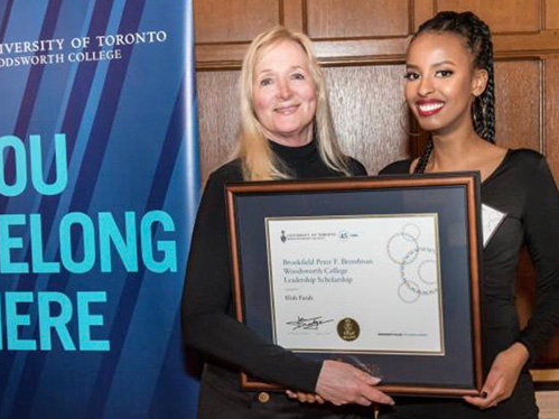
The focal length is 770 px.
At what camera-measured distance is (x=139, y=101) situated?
8.40 feet

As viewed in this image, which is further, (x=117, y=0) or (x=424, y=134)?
(x=424, y=134)

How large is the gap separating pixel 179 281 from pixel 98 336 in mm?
342

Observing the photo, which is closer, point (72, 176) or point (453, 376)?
point (453, 376)

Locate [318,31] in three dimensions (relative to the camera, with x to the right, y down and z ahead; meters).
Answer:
(0.16, -0.74, 3.21)

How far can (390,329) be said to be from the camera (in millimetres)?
1291

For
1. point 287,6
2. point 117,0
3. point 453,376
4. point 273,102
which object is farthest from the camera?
point 287,6

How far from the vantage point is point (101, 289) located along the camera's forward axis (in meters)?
2.61

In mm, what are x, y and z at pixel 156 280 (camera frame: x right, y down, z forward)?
(-410, 237, 2578)

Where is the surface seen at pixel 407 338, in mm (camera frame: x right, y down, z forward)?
(215, 217, 1283)

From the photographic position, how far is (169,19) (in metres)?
2.53

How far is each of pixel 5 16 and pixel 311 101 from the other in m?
1.53

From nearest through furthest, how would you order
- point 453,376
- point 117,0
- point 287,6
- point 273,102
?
1. point 453,376
2. point 273,102
3. point 117,0
4. point 287,6

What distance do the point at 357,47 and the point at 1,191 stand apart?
1.52 metres

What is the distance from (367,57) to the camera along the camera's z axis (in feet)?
10.5

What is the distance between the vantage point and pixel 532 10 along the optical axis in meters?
3.18

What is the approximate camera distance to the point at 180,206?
2.56 meters

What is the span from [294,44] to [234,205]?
37cm

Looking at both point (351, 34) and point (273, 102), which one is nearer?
point (273, 102)

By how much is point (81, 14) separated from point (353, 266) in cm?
166

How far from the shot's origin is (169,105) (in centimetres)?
254

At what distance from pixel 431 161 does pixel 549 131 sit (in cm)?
185

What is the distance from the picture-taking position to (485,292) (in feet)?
4.26
